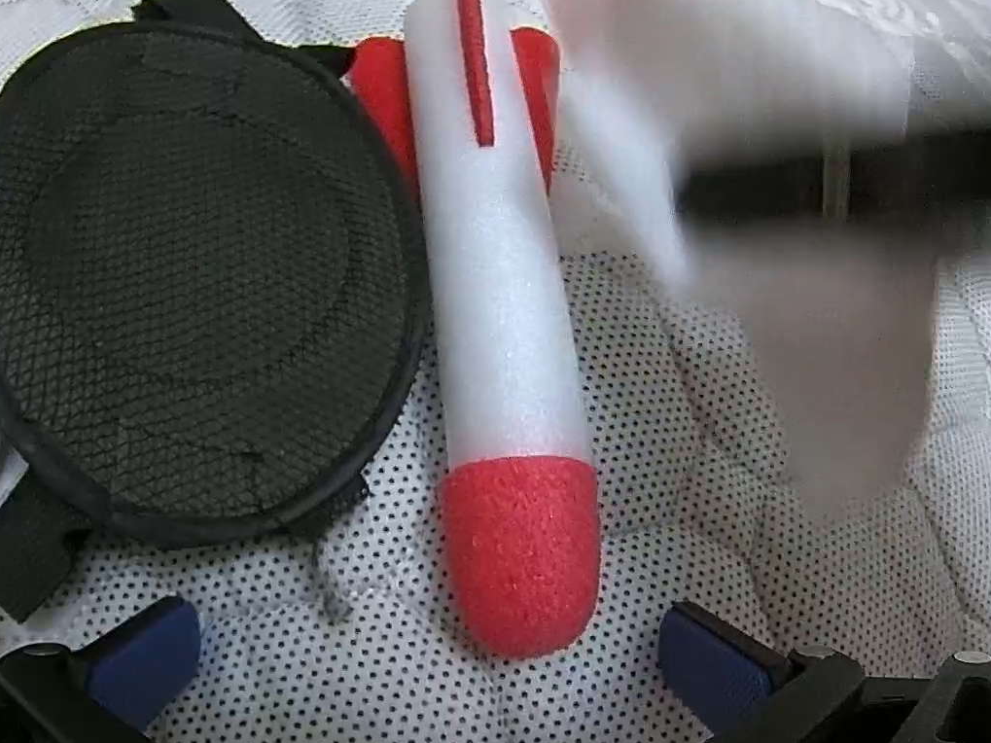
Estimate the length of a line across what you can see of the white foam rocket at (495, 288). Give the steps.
Real size: about 2.8 cm
Opposite edges: (433, 293), (562, 283)
Size in pixels = sqrt((562 - 433)^2 + (293 - 283)^2) = 129 px
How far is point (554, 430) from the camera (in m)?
0.139
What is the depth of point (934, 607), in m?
0.165
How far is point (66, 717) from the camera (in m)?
0.075
